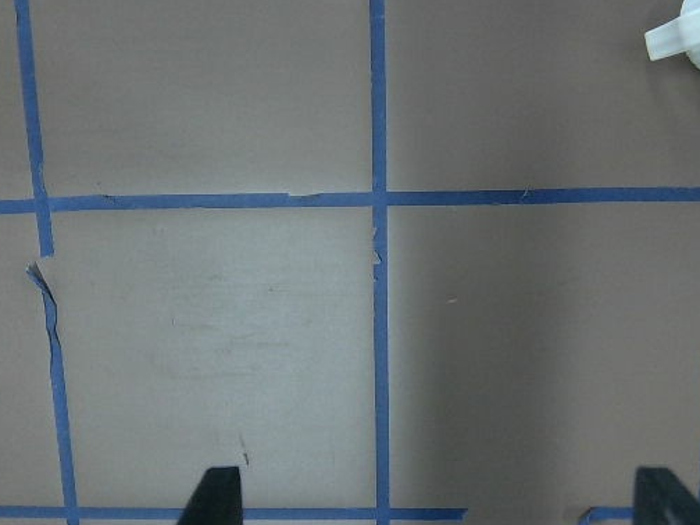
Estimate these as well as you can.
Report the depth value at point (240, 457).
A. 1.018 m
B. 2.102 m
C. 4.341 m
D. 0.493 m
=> D. 0.493 m
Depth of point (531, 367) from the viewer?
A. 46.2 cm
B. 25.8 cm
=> A. 46.2 cm
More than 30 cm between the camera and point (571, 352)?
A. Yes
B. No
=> A. Yes
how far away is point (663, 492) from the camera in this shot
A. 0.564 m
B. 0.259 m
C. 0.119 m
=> C. 0.119 m
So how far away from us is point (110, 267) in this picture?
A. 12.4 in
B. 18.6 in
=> B. 18.6 in
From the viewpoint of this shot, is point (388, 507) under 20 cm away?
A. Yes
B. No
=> B. No
